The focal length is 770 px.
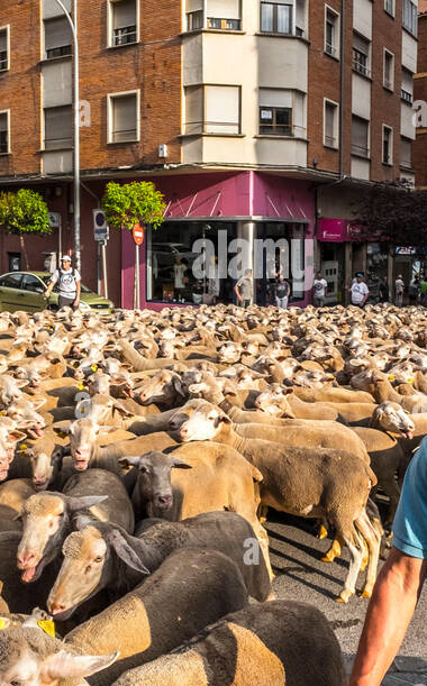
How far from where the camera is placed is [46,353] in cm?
1214

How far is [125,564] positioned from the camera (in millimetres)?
4264

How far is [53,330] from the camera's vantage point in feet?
49.0

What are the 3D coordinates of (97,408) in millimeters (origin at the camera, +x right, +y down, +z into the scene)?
(-1096, 613, 7464)

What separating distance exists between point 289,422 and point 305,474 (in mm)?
1211

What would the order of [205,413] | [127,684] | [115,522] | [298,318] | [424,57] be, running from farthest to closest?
[424,57], [298,318], [205,413], [115,522], [127,684]

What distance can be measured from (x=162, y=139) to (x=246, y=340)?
16983 millimetres

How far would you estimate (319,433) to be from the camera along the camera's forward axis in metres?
7.20

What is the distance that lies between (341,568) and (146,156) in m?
24.4

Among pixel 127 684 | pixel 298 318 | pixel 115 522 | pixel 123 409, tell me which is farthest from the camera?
pixel 298 318

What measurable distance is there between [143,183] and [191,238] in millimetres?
2857

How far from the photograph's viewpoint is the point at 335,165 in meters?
31.7

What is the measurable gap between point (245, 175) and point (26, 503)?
24.6 metres

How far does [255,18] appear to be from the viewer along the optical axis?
27.5 m

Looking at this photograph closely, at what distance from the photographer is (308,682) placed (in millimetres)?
3173

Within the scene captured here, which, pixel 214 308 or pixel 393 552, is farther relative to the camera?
pixel 214 308

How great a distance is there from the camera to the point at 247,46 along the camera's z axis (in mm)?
27496

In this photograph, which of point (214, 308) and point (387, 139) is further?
point (387, 139)

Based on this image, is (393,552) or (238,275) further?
(238,275)

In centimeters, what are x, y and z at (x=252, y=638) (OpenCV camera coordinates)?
(16, 117, 313)

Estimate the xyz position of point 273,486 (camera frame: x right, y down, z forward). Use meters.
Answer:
(0.52, 1.21, 6.58)

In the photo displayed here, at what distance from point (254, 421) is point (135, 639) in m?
4.41

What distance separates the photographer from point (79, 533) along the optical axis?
419 cm
